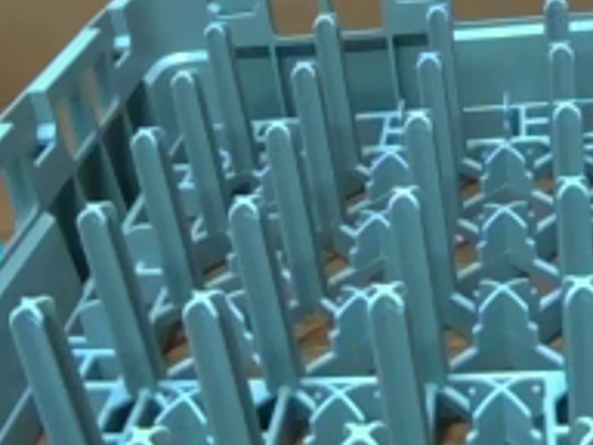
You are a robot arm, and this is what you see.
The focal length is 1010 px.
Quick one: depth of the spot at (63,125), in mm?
around 442 millimeters
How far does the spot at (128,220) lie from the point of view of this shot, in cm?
around 45.6 centimeters
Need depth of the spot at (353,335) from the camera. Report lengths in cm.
around 39.2 centimeters
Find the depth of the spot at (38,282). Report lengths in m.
around 0.404 meters
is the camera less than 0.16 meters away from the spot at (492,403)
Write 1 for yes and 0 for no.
0
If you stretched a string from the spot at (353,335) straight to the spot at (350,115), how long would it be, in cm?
around 14.6 centimeters
